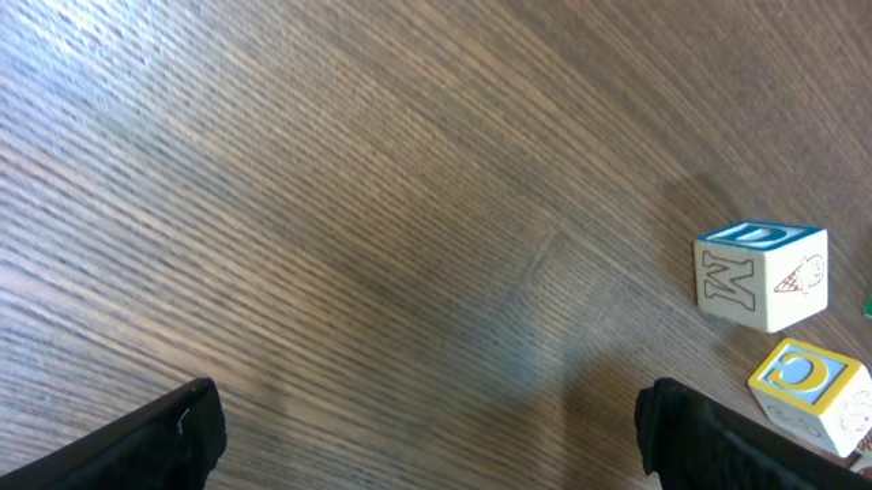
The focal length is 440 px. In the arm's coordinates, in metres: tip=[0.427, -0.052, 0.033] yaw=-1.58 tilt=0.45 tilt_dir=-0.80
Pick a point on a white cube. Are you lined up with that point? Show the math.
White cube: pixel (760, 257)
Where the gripper would land: (386, 334)
Error right in the image ≈ 0.121 m
Error up in the image ≈ 0.023 m
Image right, in the arm's axes = (cos(yaw), sin(yaw)) = (cos(-1.58), sin(-1.58)) = (-0.009, -1.000)
Image up, in the arm's axes = (-sin(yaw), cos(yaw)) = (1.000, -0.009)
Move = error right · image right + error up · image up = 0.121 · (-0.009, -1.000) + 0.023 · (1.000, -0.009) = (0.022, -0.121) m
Goal = tip + move = (0.427, -0.052) + (0.022, -0.121) = (0.449, -0.173) m
Distance to move = √(0.022² + (-0.121)²) = 0.123 m
Lined up (within 0.02 m)? 0.123 ≥ 0.02, so no
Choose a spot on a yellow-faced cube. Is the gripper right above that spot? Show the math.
Yellow-faced cube: pixel (810, 385)
Where the gripper would land: (386, 334)
Error right in the image ≈ 0.171 m
Error up in the image ≈ -0.033 m
Image right, in the arm's axes = (cos(yaw), sin(yaw)) = (cos(-1.58), sin(-1.58)) = (-0.009, -1.000)
Image up, in the arm's axes = (-sin(yaw), cos(yaw)) = (1.000, -0.009)
Move = error right · image right + error up · image up = 0.171 · (-0.009, -1.000) + (-0.033) · (1.000, -0.009) = (-0.035, -0.171) m
Goal = tip + move = (0.427, -0.052) + (-0.035, -0.171) = (0.392, -0.223) m
Distance to move = √((-0.035)² + (-0.171)²) = 0.175 m
Lined up (within 0.02 m)? 0.175 ≥ 0.02, so no
